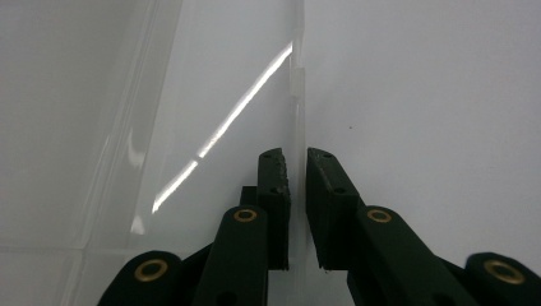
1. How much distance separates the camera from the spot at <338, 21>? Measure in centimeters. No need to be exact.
16 cm
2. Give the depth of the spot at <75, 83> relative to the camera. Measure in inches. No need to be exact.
6 in
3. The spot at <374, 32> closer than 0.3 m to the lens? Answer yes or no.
Yes
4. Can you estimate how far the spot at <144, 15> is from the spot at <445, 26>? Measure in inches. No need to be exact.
7 in
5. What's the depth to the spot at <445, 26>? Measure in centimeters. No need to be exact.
15 cm
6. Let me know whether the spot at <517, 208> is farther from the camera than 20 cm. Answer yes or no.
No
